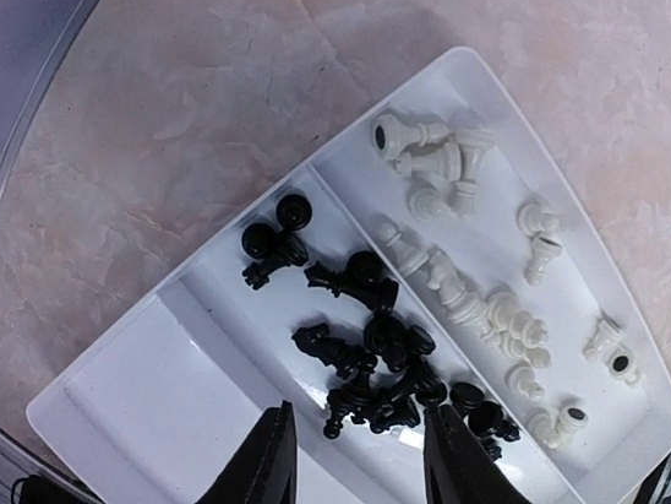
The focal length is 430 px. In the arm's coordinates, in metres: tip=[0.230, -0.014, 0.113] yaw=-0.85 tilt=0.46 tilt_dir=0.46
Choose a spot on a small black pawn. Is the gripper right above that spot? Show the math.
Small black pawn: pixel (316, 341)
Going straight down, the gripper lands at: (328, 319)
Error right in the image ≈ -0.005 m
Error up in the image ≈ -0.009 m
Image right, in the arm's axes = (cos(yaw), sin(yaw)) = (cos(-0.85), sin(-0.85)) = (0.660, -0.751)
Image up, in the arm's axes = (-sin(yaw), cos(yaw)) = (0.751, 0.660)
Move = error right × image right + error up × image up = -0.005 × (0.660, -0.751) + (-0.009) × (0.751, 0.660) = (-0.010, -0.002) m
Goal = tip + move = (0.230, -0.014) + (-0.010, -0.002) = (0.220, -0.016) m
Length of the move = √((-0.010)² + (-0.002)²) = 0.010 m
Lined up (within 0.02 m)? 0.010 < 0.02, so yes
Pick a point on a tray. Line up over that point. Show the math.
Tray: pixel (165, 394)
Going straight down, the gripper lands at: (328, 319)
Error right in the image ≈ -0.083 m
Error up in the image ≈ -0.040 m
Image right, in the arm's axes = (cos(yaw), sin(yaw)) = (cos(-0.85), sin(-0.85)) = (0.660, -0.751)
Image up, in the arm's axes = (-sin(yaw), cos(yaw)) = (0.751, 0.660)
Move = error right × image right + error up × image up = -0.083 × (0.660, -0.751) + (-0.040) × (0.751, 0.660) = (-0.085, 0.036) m
Goal = tip + move = (0.230, -0.014) + (-0.085, 0.036) = (0.145, 0.022) m
Length of the move = √((-0.085)² + 0.036²) = 0.092 m
Lined up already (within 0.02 m)? 0.092 ≥ 0.02, so no
